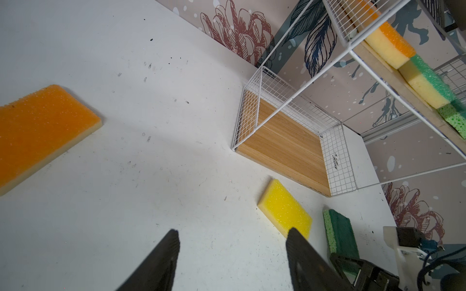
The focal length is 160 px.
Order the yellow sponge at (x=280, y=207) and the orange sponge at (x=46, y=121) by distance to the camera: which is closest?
orange sponge
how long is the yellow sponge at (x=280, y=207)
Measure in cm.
11.8
